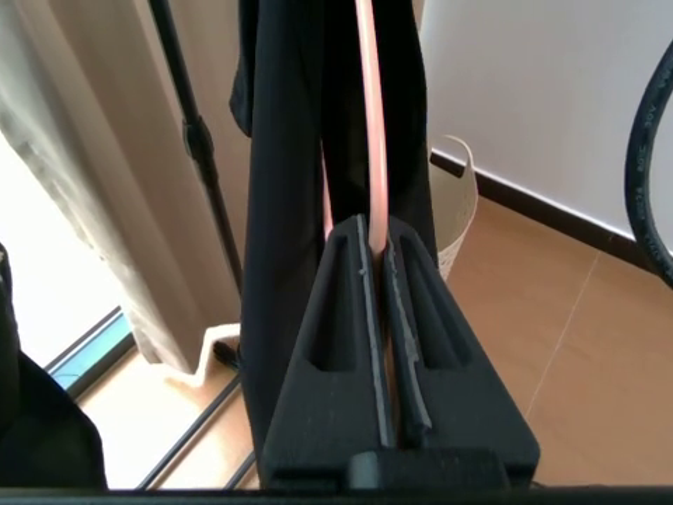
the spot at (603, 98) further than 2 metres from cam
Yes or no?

no

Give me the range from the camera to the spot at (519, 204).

Looks like 156.8 centimetres.

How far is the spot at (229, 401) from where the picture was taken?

It's 117.4 centimetres away.

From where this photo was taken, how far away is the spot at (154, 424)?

The depth is 113.8 centimetres.

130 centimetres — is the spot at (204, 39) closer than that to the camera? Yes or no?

yes

